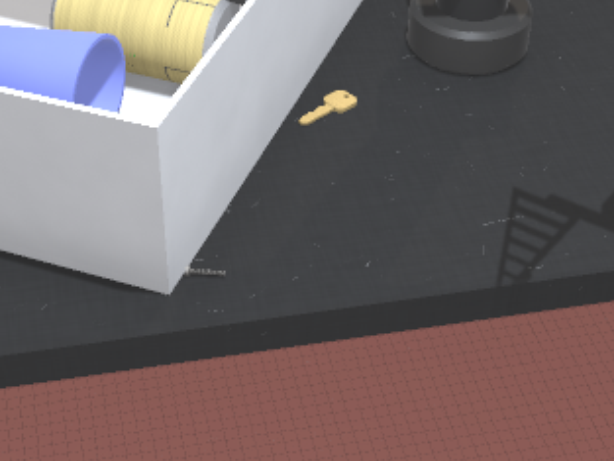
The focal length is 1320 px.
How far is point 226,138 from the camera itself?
80.9cm

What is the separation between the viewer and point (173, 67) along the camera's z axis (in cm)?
90.5

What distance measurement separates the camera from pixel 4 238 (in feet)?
2.61

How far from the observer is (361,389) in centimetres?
185.6

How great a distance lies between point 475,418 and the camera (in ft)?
5.96

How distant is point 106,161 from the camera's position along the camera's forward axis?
0.73 m

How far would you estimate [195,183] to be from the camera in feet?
2.54

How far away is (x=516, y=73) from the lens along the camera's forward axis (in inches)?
37.87
